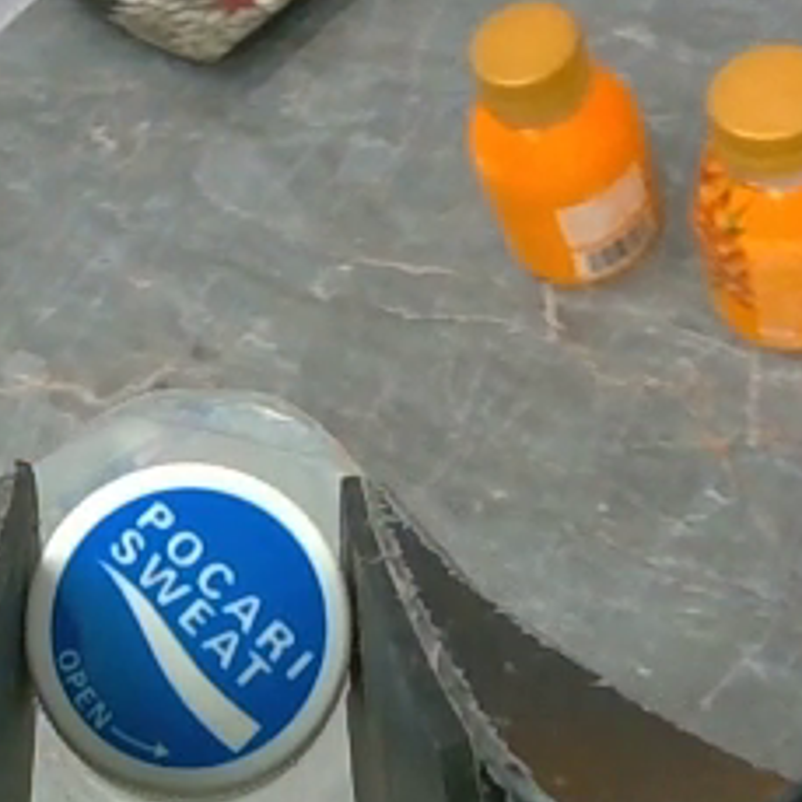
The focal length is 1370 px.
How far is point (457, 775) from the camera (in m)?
0.08
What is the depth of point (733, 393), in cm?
50.7
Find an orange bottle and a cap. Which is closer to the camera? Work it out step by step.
Orange bottle: pixel (562, 162), depth ≈ 49.4 cm
Cap: pixel (772, 99), depth ≈ 42.7 cm
Comparison: 42.7 < 49.4
Closer to the camera: cap
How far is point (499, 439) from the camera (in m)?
0.54
